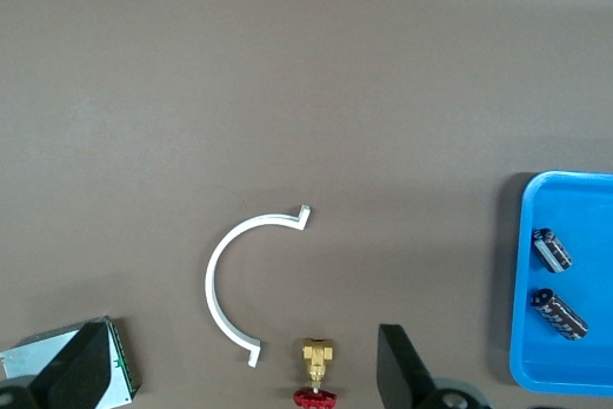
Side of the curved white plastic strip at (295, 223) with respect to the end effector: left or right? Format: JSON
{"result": "right"}
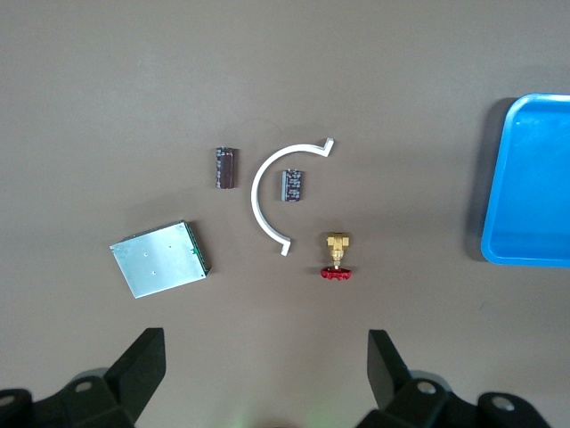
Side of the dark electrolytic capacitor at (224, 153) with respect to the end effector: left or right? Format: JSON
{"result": "left"}
